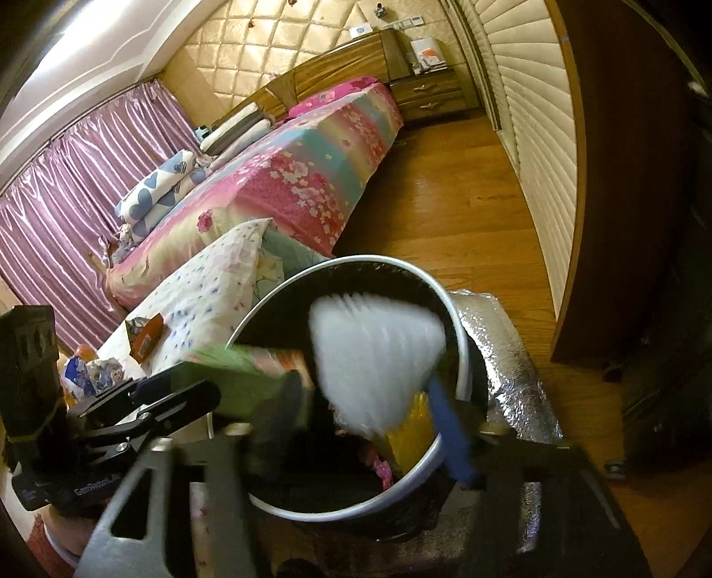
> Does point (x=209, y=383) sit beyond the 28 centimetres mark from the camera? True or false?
False.
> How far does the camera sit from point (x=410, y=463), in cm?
About 20.7 centimetres.
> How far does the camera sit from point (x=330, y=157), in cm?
About 90.7 centimetres.
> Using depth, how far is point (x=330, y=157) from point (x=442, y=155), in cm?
About 75.7 centimetres.
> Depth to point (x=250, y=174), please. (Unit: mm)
About 665 millimetres.
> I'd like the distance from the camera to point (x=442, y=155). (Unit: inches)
About 51.9 inches.
